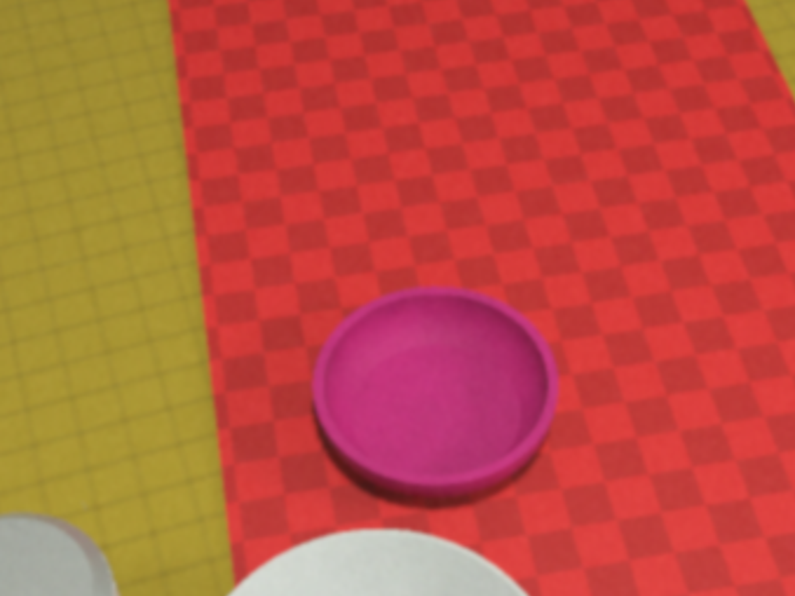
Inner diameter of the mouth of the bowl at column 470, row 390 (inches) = 3.1 in
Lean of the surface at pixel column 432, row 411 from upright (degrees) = 90°
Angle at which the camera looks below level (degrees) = 50°
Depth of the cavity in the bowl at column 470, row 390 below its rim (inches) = 0.7 in
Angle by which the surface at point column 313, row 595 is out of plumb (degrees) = 29°
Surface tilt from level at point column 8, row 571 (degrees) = 0°
